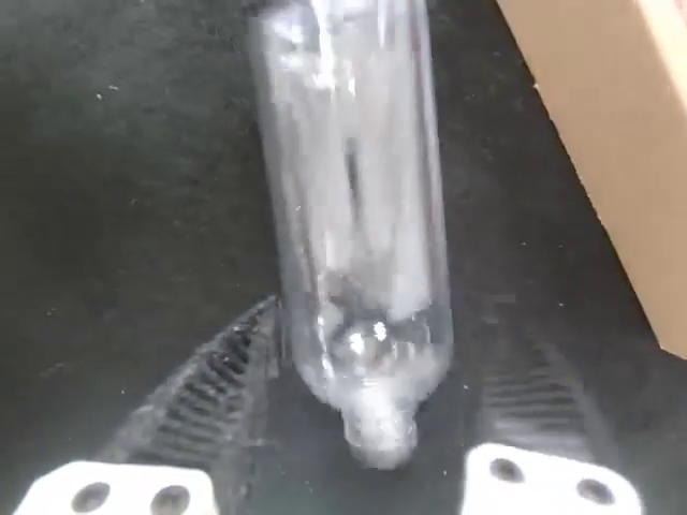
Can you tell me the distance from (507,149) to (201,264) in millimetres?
102

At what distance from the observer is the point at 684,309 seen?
0.465ft

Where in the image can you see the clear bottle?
(354, 246)

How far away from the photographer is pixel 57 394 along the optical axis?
0.152 metres

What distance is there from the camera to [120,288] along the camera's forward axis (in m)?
0.150

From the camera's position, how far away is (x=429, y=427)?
0.532 ft

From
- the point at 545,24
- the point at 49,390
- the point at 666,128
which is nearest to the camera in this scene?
the point at 666,128

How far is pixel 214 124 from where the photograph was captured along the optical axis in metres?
0.147

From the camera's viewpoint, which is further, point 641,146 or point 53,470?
point 53,470

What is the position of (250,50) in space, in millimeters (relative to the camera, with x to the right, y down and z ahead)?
(-26, -60, 146)

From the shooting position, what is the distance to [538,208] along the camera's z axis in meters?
0.157

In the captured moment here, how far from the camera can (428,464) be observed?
6.46 inches

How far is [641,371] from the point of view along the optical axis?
6.58 inches

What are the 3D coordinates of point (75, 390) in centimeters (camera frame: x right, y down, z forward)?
(-8.1, 4.3, 15.2)

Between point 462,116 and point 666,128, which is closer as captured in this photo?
point 666,128

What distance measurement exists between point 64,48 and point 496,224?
0.460 feet

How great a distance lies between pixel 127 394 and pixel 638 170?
0.528ft

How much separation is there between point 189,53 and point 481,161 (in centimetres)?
9.5
